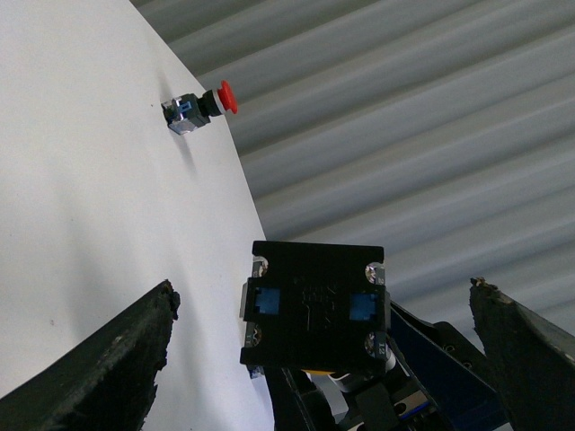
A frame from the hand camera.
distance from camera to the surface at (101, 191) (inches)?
Approximately 9.3 in.
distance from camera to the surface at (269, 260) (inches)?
Approximately 4.6 in.
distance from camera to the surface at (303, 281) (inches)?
Approximately 4.5 in.
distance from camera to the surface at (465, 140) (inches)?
Approximately 33.7 in.
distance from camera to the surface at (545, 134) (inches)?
Approximately 33.6 in.
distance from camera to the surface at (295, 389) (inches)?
Approximately 6.3 in.
